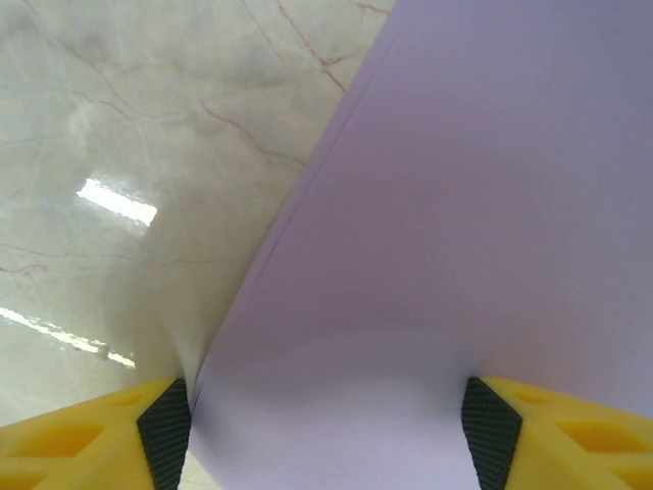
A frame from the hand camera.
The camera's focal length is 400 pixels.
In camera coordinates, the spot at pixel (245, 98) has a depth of 6.8cm.
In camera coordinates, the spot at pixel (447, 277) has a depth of 8.0cm.
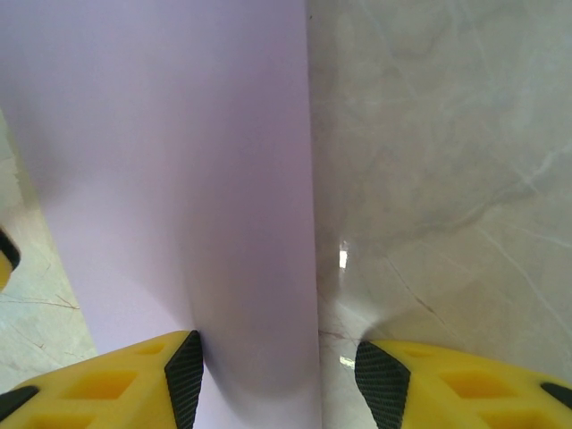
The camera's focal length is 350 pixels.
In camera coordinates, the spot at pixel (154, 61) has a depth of 7.1cm.
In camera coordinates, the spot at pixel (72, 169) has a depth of 9.4cm.
